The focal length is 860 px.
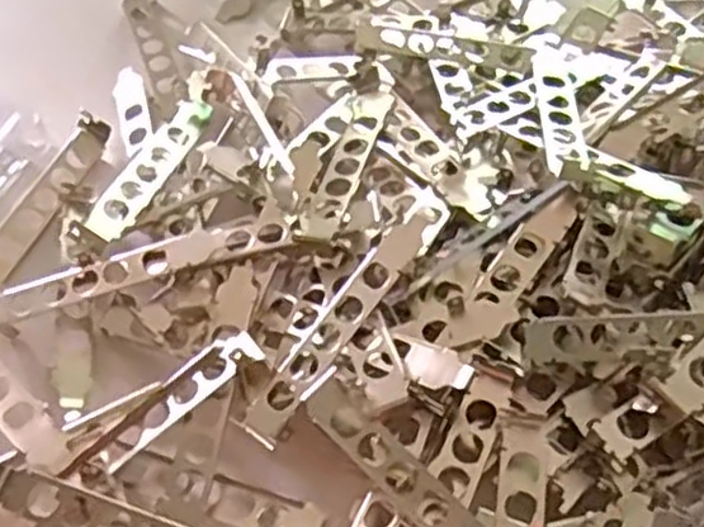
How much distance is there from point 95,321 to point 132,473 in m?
0.078

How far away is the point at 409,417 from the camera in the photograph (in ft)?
1.137

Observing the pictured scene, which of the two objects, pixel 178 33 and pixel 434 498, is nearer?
pixel 434 498

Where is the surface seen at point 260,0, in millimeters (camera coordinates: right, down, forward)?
(-57, -166, 542)

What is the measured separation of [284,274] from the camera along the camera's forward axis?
1.328ft

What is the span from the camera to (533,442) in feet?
1.134

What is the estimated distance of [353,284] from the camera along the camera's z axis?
1.241 ft

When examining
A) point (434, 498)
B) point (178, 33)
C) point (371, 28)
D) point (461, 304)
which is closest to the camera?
point (434, 498)

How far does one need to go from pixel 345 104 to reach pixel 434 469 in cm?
20.4

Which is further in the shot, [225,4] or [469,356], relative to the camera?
[225,4]

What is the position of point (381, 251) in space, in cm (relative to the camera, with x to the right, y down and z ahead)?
(1.3, -0.5, 38.1)

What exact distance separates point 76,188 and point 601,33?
0.299 meters

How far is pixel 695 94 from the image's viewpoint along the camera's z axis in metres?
0.420

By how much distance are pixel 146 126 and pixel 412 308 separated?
196 mm

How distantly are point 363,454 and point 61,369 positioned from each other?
0.148 metres

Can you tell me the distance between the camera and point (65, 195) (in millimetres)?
442

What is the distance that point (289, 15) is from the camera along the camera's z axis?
1.701 feet

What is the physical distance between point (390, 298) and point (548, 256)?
0.073 metres

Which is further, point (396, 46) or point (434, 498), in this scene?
point (396, 46)

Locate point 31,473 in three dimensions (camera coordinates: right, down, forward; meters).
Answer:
(-0.132, 0.086, 0.351)

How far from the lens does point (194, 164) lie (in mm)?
447

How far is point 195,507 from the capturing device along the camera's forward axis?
1.141 feet

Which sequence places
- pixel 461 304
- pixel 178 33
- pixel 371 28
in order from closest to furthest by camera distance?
pixel 461 304
pixel 371 28
pixel 178 33
